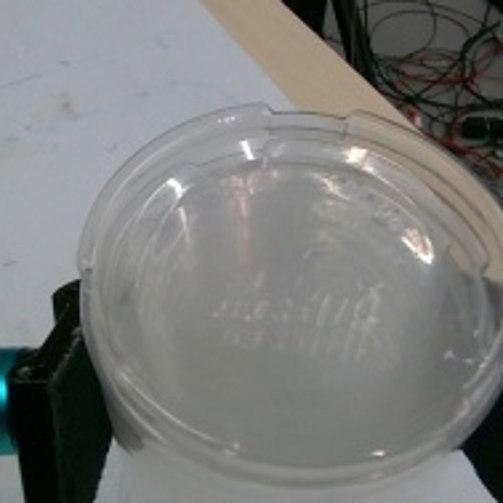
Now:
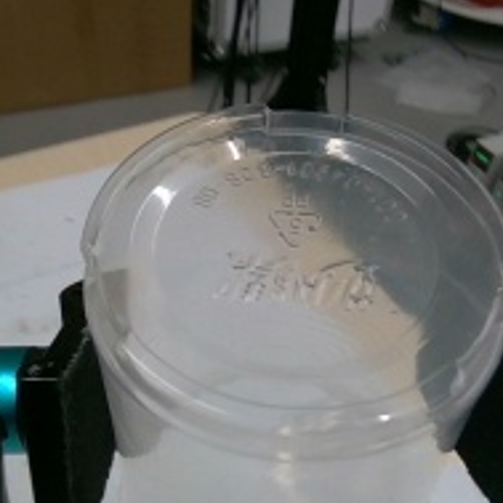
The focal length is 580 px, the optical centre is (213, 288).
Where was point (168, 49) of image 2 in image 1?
out of view
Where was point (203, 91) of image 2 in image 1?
out of view
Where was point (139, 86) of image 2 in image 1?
out of view
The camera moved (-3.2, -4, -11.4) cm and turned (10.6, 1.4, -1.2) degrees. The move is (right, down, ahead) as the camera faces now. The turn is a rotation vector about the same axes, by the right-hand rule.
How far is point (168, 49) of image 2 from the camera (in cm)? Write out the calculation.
Same point in image 1: out of view, so can't triangulate
Depth ≈ 198.8 cm
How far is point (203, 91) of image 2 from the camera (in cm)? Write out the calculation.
Same point in image 1: out of view, so can't triangulate
Depth ≈ 209.6 cm
